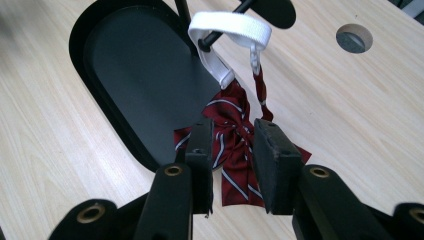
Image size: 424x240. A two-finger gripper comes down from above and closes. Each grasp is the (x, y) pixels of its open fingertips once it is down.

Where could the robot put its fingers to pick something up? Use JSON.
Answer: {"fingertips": [[130, 163], [144, 148]]}

